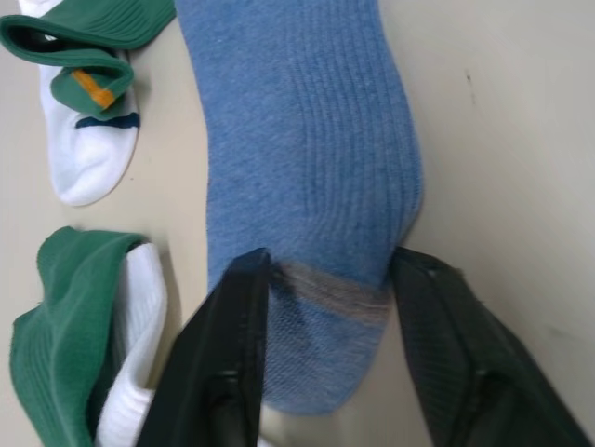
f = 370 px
The range from the camera to the spot at column 473, row 223 is 9.3 cm.
The spot at column 337, row 171 sits 10.3 cm from the camera.
The camera sees the spot at column 517, row 168 at a depth of 9.1 cm.
Taking depth into account, the spot at column 250, row 207 and the spot at column 296, row 50 are 5.3 cm apart.
